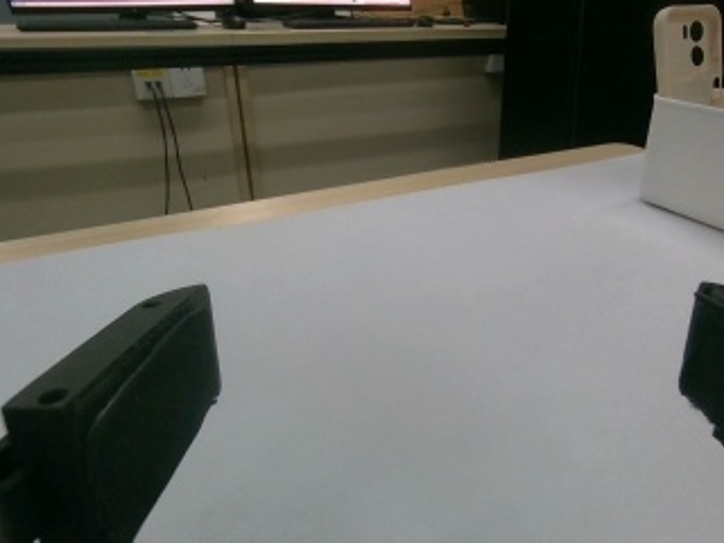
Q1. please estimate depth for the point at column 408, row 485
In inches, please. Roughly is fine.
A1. 8 in

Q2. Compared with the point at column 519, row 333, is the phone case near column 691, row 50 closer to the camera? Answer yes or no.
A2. no

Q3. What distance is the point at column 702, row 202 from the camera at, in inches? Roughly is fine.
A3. 15 in

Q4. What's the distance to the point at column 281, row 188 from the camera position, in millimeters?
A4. 1594 mm

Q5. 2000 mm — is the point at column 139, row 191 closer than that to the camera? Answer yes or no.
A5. yes

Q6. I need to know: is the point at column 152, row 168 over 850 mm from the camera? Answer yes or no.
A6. yes

